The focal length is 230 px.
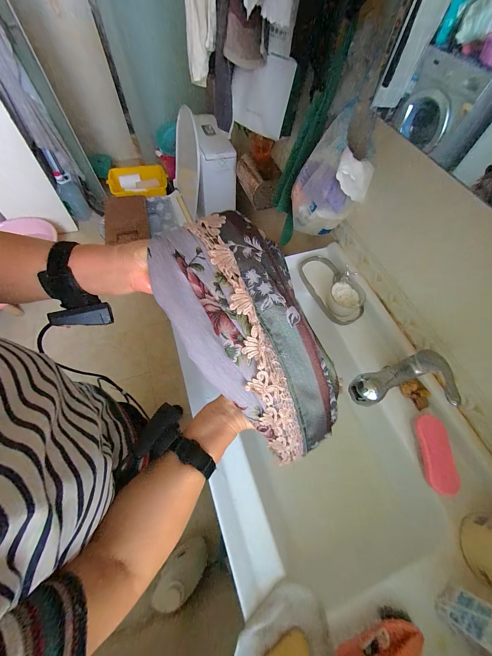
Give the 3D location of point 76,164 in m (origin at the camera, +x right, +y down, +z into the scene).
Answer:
(-1.159, -1.117, 1.576)

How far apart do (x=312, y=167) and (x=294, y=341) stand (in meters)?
0.435

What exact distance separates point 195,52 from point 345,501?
1.157 m

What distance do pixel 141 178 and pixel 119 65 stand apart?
0.482 m

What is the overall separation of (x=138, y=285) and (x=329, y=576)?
1.928 feet

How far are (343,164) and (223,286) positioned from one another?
0.365m

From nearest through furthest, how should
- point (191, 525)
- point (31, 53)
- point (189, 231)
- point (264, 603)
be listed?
point (189, 231) → point (264, 603) → point (191, 525) → point (31, 53)

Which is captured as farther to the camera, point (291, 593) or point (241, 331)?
point (291, 593)

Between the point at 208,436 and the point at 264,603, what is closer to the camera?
the point at 208,436

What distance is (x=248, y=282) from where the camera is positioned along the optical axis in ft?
0.934

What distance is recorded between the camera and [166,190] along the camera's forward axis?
1.333 metres

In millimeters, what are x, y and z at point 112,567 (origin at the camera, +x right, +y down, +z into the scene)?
(-125, 223, 215)

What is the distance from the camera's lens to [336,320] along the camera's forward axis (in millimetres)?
599

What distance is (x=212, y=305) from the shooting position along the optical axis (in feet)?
0.934

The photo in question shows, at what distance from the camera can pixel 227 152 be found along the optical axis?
944mm

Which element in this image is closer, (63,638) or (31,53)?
(63,638)

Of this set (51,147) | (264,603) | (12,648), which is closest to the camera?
(12,648)

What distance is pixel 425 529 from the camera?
1.387ft

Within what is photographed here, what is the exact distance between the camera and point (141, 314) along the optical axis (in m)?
1.462

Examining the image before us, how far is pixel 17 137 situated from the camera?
4.507 ft

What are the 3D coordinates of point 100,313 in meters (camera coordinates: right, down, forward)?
(-0.201, -0.021, 0.319)

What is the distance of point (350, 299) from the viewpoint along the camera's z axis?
0.594 m

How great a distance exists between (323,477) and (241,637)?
11.70 inches
